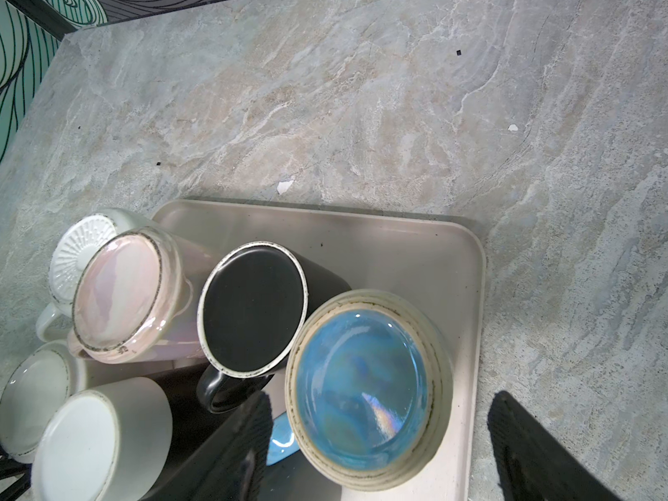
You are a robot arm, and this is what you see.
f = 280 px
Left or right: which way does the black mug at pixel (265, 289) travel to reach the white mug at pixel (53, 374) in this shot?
left

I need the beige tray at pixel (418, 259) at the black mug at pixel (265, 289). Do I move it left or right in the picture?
left

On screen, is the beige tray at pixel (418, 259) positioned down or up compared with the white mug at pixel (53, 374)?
up

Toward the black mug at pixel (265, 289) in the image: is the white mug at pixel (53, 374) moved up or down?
up

